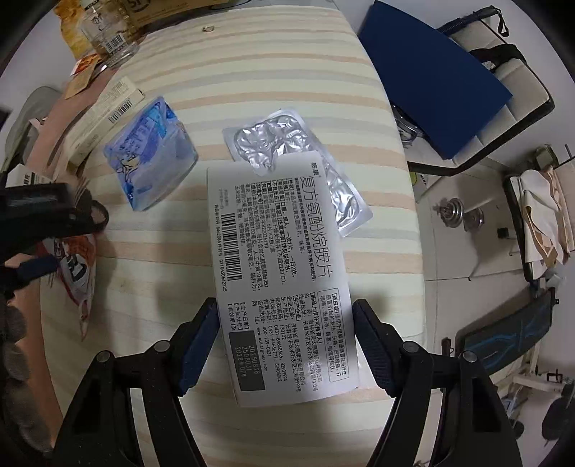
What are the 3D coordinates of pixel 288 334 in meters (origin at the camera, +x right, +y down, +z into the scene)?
(0.001, 0.044, 0.102)

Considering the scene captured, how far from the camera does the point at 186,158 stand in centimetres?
14.6

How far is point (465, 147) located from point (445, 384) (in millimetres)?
652

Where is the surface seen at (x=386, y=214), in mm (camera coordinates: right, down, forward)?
(74, -22, 152)

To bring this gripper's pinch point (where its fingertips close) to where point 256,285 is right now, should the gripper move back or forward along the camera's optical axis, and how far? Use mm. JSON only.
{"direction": "back", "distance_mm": 23}

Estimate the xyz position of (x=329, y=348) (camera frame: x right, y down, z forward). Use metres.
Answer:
(0.022, 0.052, 0.101)

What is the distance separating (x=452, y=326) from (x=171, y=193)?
1.245 metres

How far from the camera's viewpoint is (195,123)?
17.0 centimetres

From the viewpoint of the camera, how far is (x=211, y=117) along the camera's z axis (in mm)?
170

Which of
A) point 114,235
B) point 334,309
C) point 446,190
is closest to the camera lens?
point 334,309

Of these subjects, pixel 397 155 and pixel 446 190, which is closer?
pixel 397 155

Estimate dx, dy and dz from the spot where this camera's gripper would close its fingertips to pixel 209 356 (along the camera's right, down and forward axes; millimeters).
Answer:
(-55, 42, 6)

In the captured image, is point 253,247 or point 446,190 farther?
point 446,190

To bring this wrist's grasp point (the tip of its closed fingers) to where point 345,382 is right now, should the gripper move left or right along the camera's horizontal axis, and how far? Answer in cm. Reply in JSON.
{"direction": "right", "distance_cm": 3.0}

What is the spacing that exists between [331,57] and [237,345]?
0.957 feet

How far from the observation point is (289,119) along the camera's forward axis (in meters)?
0.163

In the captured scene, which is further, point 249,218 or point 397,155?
point 397,155

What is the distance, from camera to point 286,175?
0.115m

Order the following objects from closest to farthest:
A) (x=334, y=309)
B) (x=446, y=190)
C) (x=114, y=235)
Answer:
(x=334, y=309) < (x=114, y=235) < (x=446, y=190)

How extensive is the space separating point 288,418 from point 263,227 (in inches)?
5.39

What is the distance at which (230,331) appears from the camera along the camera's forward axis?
0.335 feet

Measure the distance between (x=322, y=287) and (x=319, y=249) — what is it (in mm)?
19

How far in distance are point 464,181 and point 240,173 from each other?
4.479 ft

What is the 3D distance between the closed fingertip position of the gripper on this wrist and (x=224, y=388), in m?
0.081

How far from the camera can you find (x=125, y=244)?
0.151 meters

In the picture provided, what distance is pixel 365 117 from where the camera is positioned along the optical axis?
168 mm

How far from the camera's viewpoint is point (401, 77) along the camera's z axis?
16.26 inches
